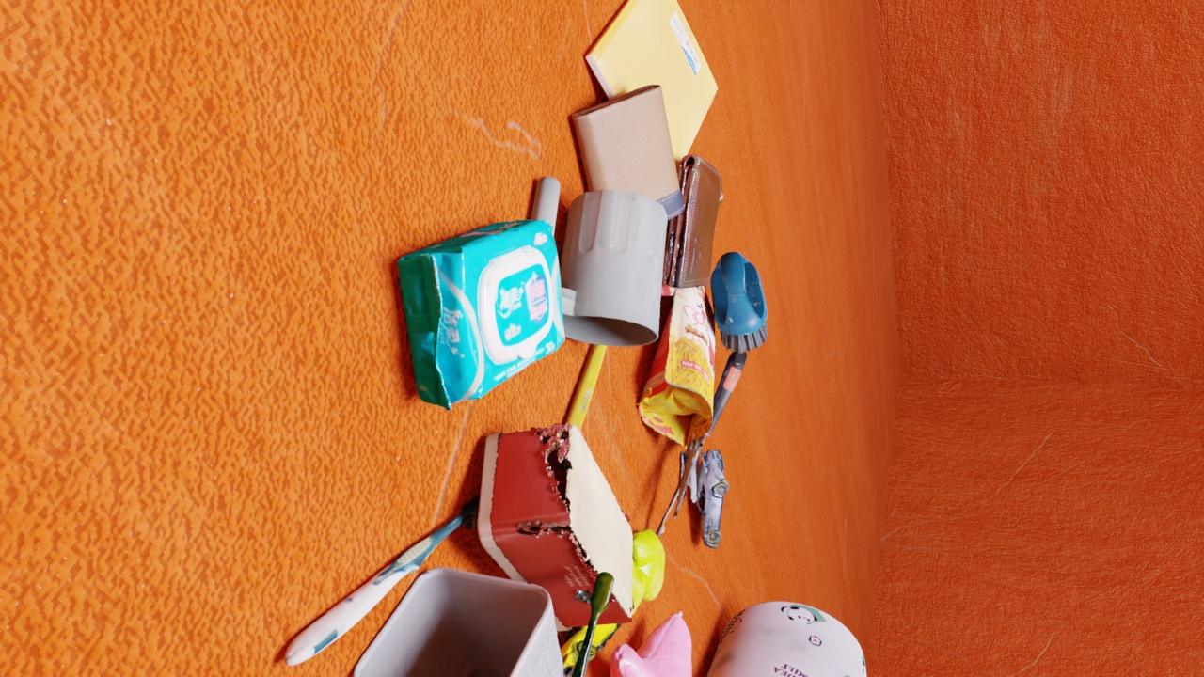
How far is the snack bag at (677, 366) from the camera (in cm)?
90.2
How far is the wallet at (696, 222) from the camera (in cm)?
82.7
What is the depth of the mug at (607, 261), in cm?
66.2
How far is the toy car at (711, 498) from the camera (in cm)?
99.7
